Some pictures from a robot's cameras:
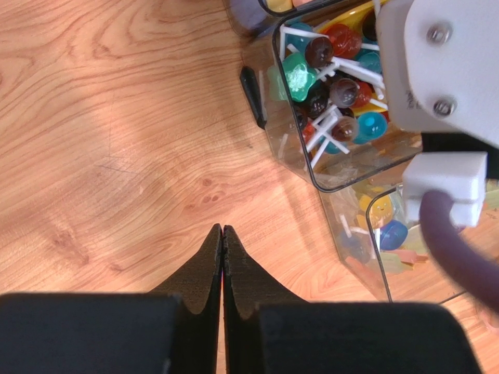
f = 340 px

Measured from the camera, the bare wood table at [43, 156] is 180 mm away.
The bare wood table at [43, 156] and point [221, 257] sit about 136 mm from each other.
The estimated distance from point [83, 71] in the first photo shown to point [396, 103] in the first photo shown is 155 mm.
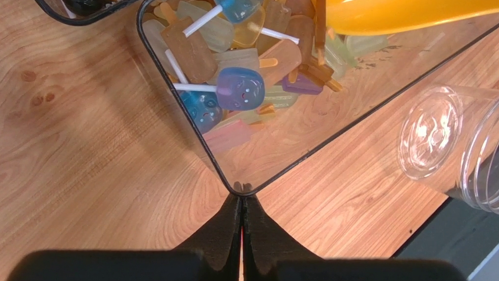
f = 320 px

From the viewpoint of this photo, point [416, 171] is 268 mm away.
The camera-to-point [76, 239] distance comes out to 161 mm.
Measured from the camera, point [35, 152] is 143 mm away.
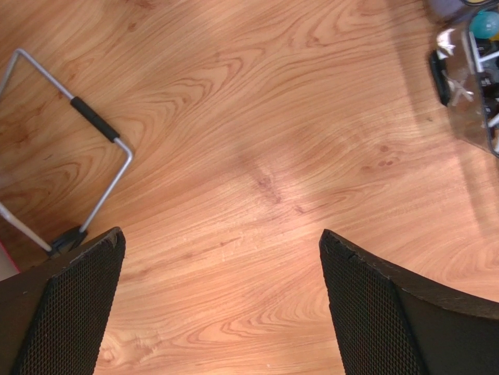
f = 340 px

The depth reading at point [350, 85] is 248 mm.
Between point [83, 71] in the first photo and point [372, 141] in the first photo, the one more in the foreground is point [83, 71] in the first photo.
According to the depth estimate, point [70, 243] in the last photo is 320 mm from the camera.
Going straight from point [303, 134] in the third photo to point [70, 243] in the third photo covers 245 mm.
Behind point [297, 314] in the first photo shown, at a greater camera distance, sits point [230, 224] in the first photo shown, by 184 mm.
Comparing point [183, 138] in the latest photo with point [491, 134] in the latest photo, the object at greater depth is point [183, 138] in the latest photo.
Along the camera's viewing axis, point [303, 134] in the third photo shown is 265 mm out.
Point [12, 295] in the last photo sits 70 mm from the camera.
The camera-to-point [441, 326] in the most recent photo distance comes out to 69 mm.
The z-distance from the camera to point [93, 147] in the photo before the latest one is 153 mm.
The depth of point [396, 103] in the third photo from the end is 107 mm.
